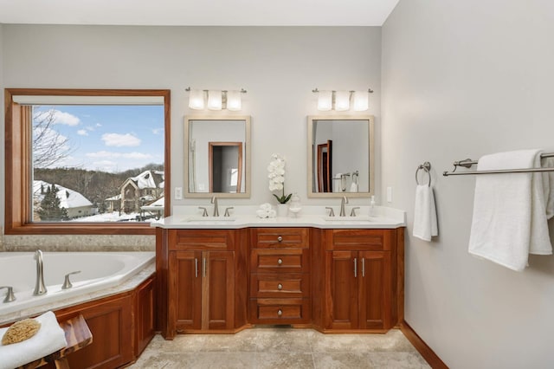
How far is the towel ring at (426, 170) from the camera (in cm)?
188.8
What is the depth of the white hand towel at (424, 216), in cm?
177.7
